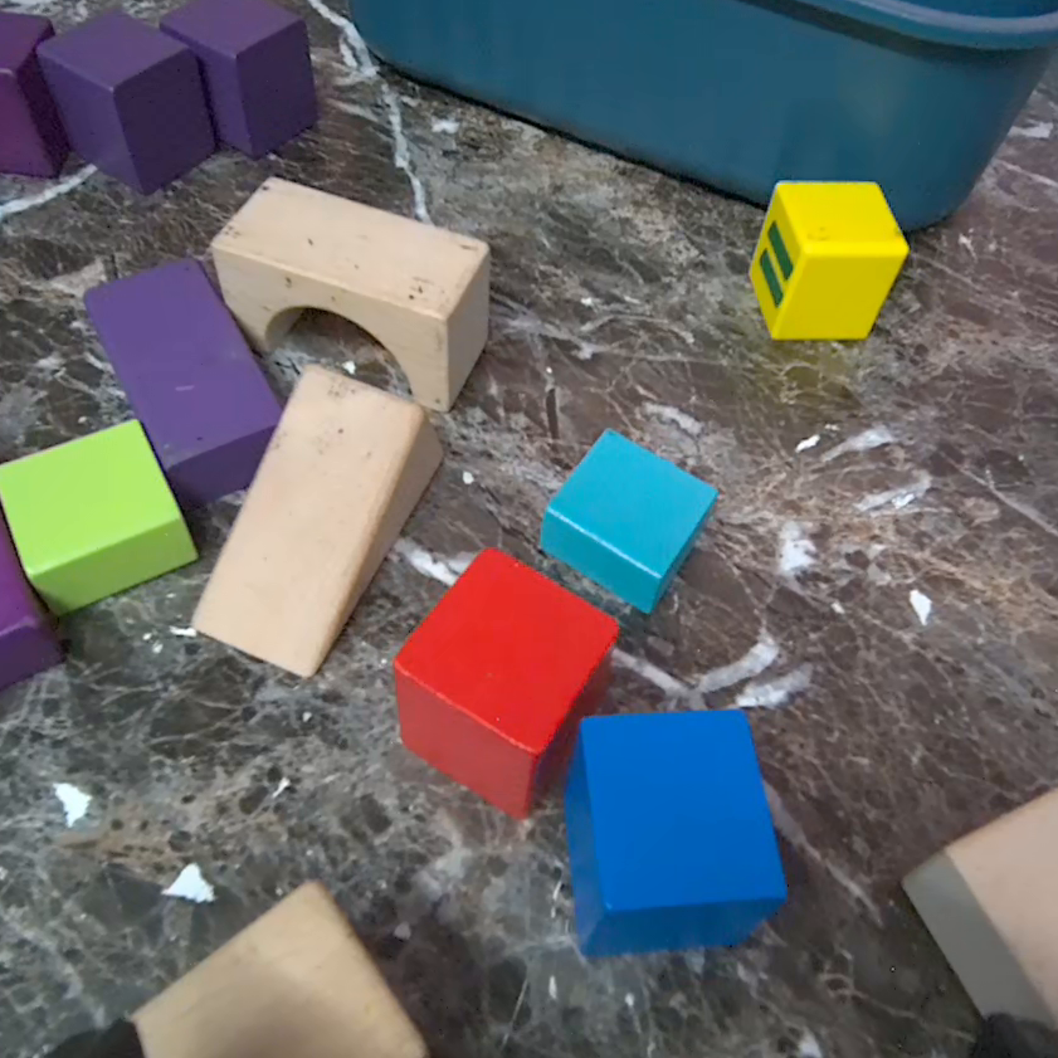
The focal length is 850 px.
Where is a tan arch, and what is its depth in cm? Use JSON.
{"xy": [351, 274], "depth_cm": 19.7}
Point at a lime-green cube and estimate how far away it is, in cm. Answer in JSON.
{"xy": [89, 508], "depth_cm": 17.4}
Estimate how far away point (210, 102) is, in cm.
25.7
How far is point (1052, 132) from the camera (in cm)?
31.5
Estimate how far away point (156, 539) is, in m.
0.176
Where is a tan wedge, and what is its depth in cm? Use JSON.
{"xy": [258, 1044], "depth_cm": 11.3}
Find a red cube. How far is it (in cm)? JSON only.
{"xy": [497, 671], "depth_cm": 14.4}
